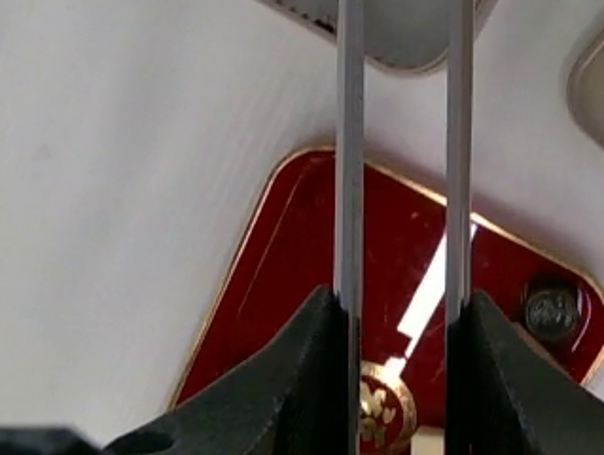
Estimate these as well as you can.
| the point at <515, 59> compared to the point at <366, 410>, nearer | The point at <515, 59> |
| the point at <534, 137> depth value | 12.4in |
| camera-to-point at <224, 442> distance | 3.0in |
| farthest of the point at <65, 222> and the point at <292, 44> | The point at <65, 222> |
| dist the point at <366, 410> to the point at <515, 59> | 7.1in |
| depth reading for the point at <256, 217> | 14.0in |
